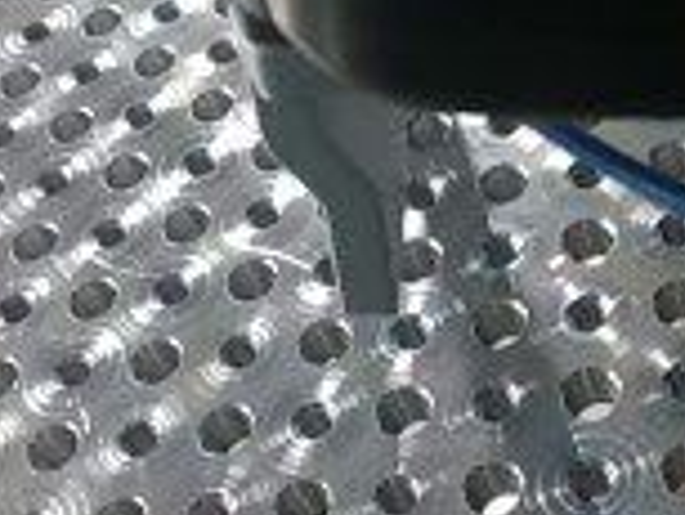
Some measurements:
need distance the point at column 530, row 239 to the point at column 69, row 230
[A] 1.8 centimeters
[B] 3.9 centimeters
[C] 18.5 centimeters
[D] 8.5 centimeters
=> [D]
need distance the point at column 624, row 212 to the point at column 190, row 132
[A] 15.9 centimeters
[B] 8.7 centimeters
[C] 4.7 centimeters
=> [B]
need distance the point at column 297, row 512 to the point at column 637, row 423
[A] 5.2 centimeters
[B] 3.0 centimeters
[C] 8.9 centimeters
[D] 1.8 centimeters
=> [A]
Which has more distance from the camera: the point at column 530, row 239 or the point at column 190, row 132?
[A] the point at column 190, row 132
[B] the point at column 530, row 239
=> [A]
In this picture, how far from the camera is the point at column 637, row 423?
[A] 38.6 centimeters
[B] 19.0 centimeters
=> [B]
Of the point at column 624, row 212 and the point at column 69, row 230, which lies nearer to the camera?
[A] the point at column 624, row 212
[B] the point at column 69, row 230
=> [A]
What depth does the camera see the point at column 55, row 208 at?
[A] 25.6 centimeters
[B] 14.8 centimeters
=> [A]
